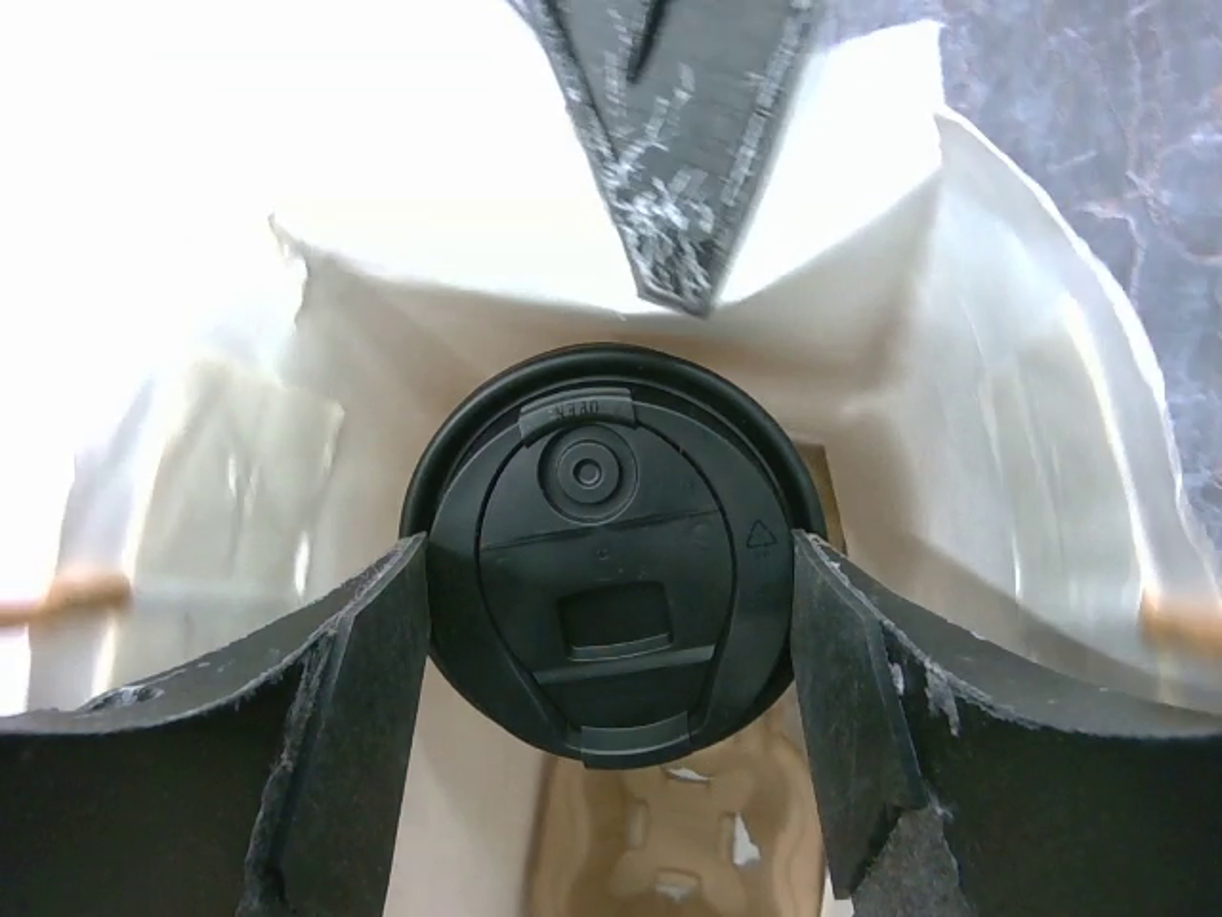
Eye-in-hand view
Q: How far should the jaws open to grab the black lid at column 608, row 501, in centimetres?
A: Maybe 7.6cm.
